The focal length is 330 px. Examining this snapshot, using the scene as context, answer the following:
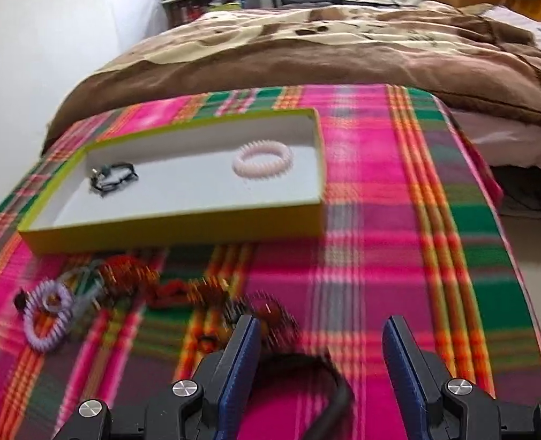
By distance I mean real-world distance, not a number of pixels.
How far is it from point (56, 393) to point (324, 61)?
0.816 metres

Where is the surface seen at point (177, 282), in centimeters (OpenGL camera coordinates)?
(-6.2, -3.9, -20.7)

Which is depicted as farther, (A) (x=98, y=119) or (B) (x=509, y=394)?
(A) (x=98, y=119)

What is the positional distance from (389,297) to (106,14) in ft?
7.738

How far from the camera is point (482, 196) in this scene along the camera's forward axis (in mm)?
230

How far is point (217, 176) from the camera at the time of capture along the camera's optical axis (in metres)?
0.299

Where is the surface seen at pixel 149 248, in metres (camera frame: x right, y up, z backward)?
(-0.094, -0.021, -0.244)

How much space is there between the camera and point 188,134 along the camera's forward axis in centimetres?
33.9

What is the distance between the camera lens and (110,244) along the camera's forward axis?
24.0cm

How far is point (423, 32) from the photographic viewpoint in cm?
93.9

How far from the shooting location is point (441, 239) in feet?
0.672

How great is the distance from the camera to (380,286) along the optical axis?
0.615 feet

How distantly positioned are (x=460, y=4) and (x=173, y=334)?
2.359m

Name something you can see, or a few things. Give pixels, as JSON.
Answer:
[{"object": "black ring-shaped band", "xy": [292, 410]}]

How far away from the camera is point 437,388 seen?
69mm

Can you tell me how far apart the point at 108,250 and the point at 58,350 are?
9.1 centimetres

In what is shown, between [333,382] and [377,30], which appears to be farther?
[377,30]
